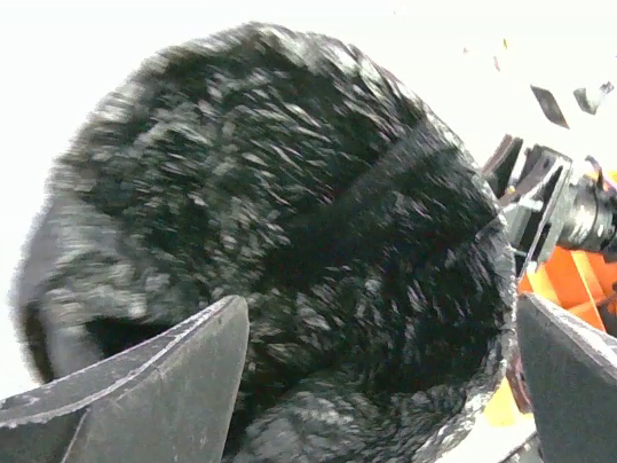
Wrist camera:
[request] How distant is the surface at (x=490, y=10) from the surface at (x=267, y=209), in cm? Round it.
[reply] Approximately 55 centimetres
[request] Less than 20 centimetres from the camera: is that where the surface at (x=602, y=252) is?
[reply] No
[request] depth of the surface at (x=298, y=337)
I need it in cm. Round it.
[reply] Approximately 39 centimetres
